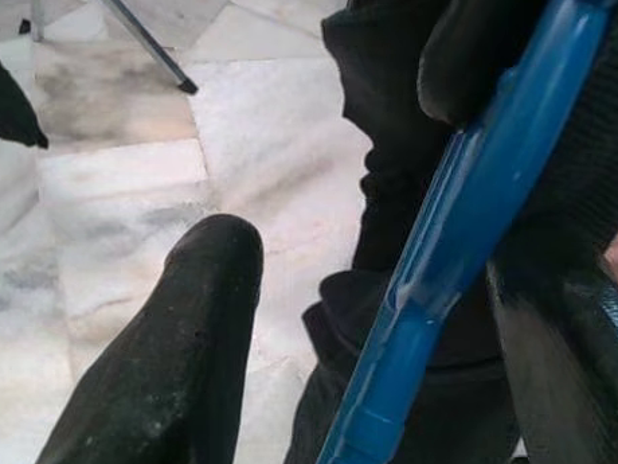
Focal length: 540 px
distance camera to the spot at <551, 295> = 0.074 m
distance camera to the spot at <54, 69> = 1.134 m
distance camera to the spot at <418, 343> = 0.105 m
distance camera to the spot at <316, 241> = 0.894 m
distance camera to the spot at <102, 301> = 0.861 m
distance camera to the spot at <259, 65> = 1.106 m
